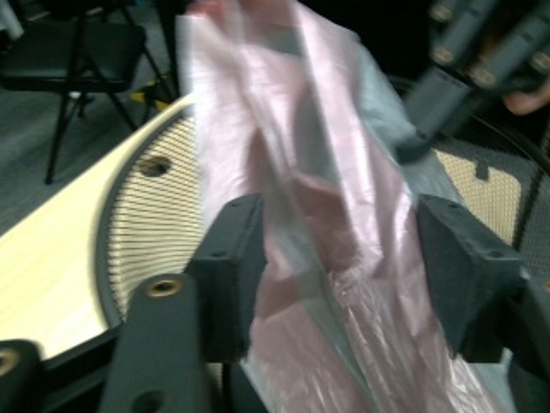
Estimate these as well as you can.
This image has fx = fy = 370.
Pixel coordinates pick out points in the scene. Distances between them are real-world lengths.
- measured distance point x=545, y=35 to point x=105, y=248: 21 cm
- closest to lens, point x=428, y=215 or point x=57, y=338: Point x=428, y=215
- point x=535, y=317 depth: 6 cm
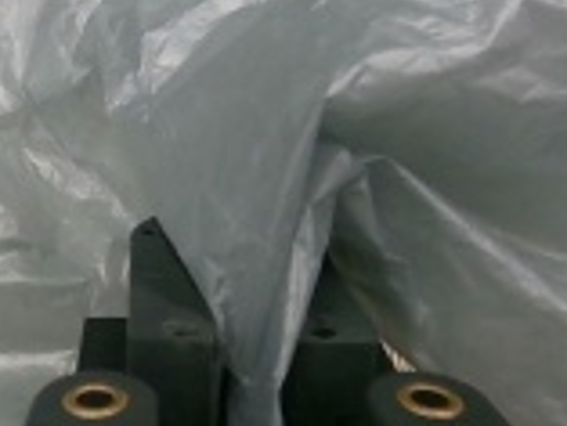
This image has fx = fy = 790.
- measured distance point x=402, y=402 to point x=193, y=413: 2 cm
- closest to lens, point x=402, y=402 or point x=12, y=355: Point x=402, y=402
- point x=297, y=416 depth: 9 cm
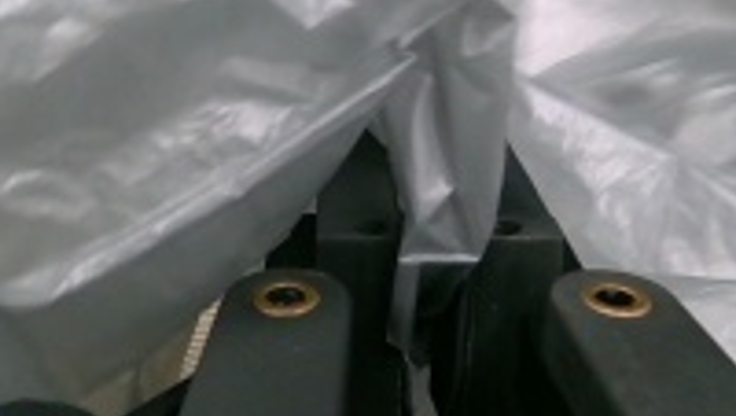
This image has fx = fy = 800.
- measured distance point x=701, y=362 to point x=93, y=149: 7 cm
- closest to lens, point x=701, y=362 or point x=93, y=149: Point x=701, y=362
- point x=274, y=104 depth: 9 cm
